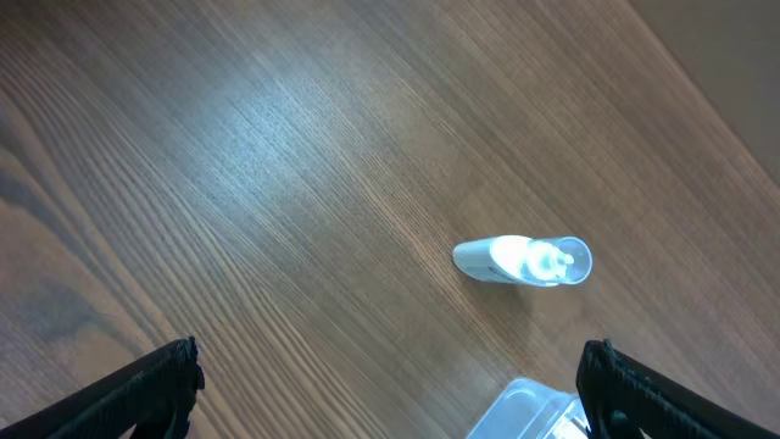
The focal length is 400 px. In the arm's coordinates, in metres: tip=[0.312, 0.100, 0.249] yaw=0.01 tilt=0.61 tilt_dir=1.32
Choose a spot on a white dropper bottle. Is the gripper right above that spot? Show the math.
White dropper bottle: pixel (510, 260)
Spot straight below the gripper: (336, 296)
Gap right in the picture ~ 0.117 m
Gap up in the picture ~ 0.031 m
Picture right, in the arm's axes = (cos(yaw), sin(yaw)) = (cos(0.01), sin(0.01)) = (1.000, 0.010)
Picture up, in the arm's axes = (-sin(yaw), cos(yaw)) = (-0.010, 1.000)
Move = gap right * picture right + gap up * picture up = 0.117 * (1.000, 0.010) + 0.031 * (-0.010, 1.000) = (0.117, 0.032) m
New position = tip + move = (0.312, 0.100) + (0.117, 0.032) = (0.429, 0.132) m
Distance to move = sqrt(0.117**2 + 0.032**2) = 0.121 m
Lined up (within 0.02 m)? 0.121 >= 0.02, so no
